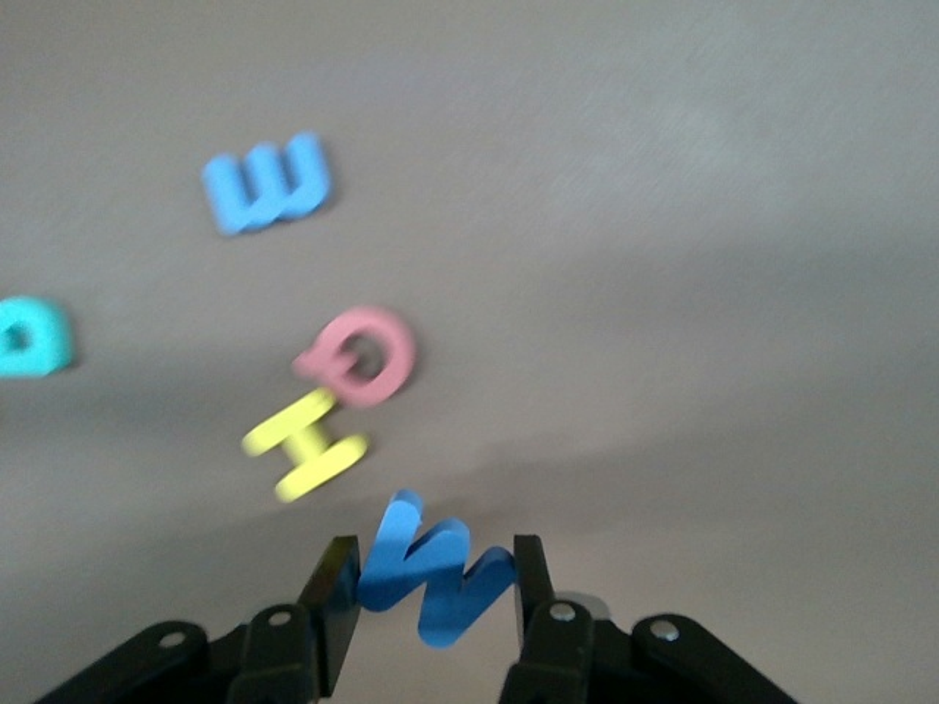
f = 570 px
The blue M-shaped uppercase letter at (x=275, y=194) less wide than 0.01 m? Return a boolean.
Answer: False
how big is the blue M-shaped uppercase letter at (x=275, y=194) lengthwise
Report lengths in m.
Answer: 0.039 m
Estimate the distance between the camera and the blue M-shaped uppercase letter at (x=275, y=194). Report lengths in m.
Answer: 0.185 m
